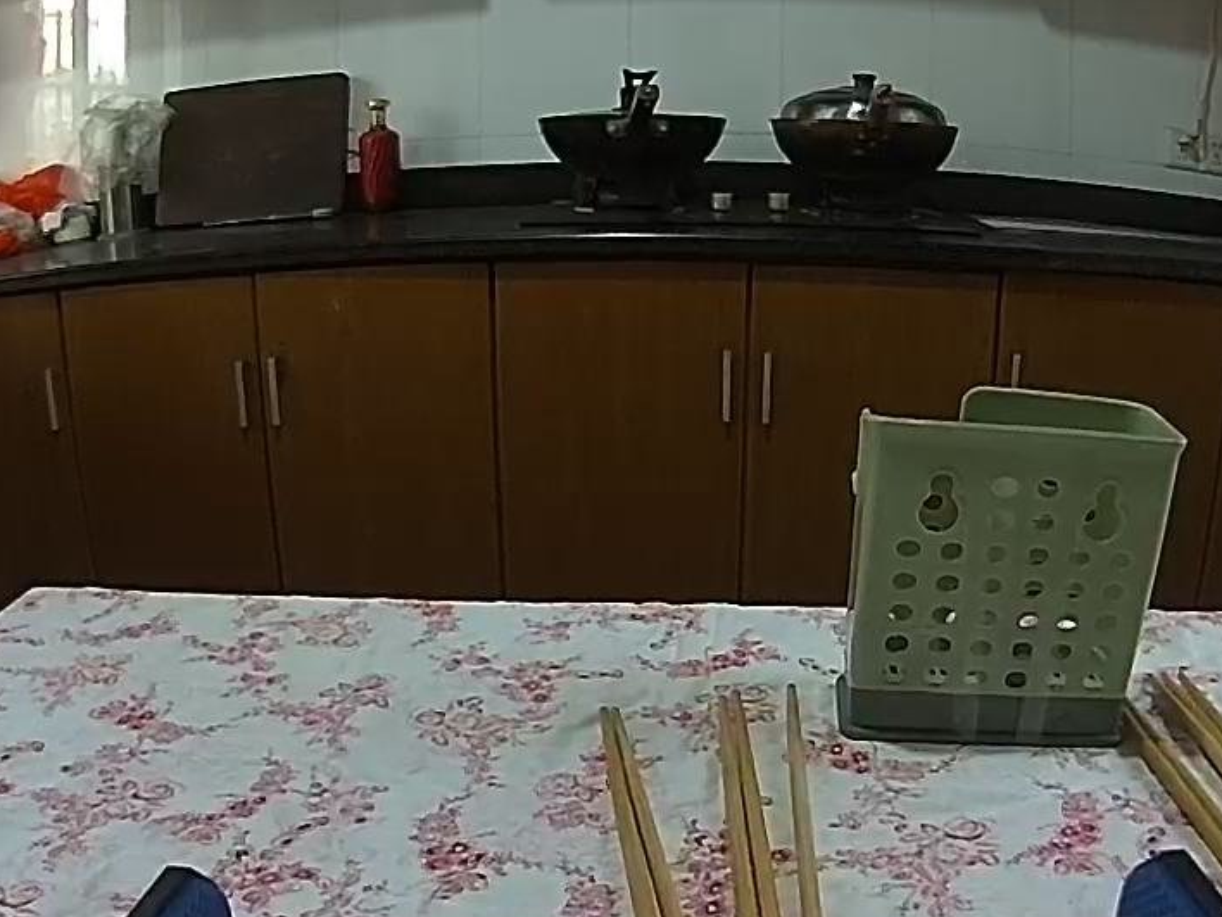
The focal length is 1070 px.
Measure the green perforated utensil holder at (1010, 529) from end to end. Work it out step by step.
True span ≈ 15.6 cm
Opposite edges: (998, 741), (1026, 390)
Apparent span = √((1026 - 998)² + (741 - 390)²) = 352 px
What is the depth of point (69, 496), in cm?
163.4
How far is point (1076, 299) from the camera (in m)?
1.514
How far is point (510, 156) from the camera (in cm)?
197.7
